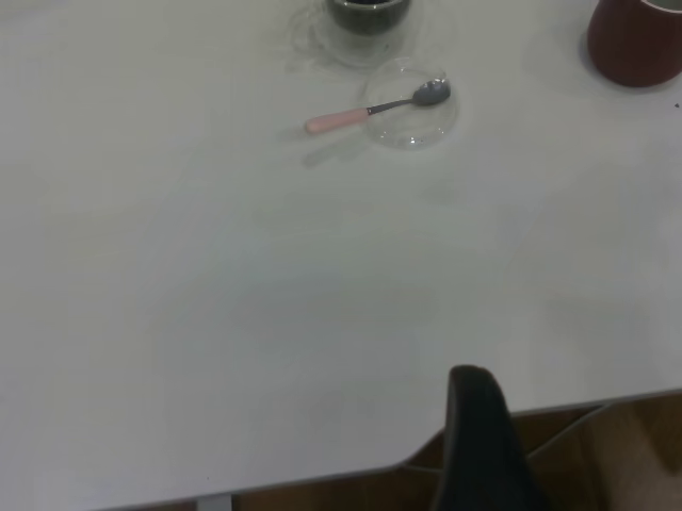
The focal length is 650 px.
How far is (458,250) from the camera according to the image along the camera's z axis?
512mm

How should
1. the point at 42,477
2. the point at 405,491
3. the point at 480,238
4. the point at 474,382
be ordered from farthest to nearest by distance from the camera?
the point at 405,491 > the point at 480,238 > the point at 42,477 > the point at 474,382

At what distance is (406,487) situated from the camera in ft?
3.598

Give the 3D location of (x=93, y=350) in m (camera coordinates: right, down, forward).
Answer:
(-0.187, 0.065, 0.484)

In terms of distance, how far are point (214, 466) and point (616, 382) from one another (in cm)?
28.6

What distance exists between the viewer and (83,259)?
0.516 metres

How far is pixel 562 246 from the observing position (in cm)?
51.1

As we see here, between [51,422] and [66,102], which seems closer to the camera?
[51,422]

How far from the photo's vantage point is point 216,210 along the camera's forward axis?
533 mm

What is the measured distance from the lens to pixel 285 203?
1.752 ft

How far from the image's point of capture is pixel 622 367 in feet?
1.540

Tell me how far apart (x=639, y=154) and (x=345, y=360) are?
29.9 centimetres

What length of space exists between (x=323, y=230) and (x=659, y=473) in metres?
0.918

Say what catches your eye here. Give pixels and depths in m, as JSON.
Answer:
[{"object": "spoon", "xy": [372, 111], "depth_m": 0.568}]

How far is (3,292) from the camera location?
50.5cm

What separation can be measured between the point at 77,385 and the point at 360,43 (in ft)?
1.197

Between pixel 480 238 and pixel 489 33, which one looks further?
pixel 489 33

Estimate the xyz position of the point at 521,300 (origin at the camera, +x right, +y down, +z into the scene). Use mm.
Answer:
(130, 28, 493)
